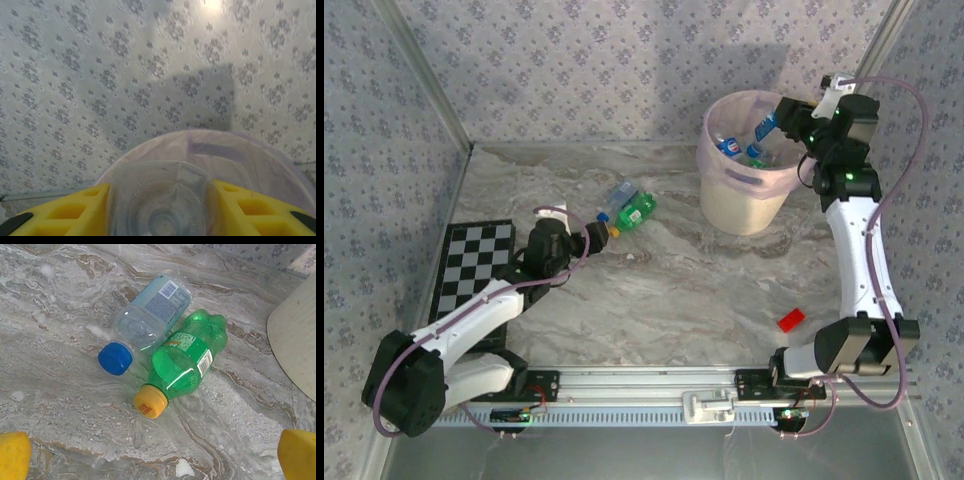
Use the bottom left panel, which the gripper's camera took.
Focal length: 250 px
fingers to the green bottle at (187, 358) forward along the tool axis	6.2 inches
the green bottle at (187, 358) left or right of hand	right
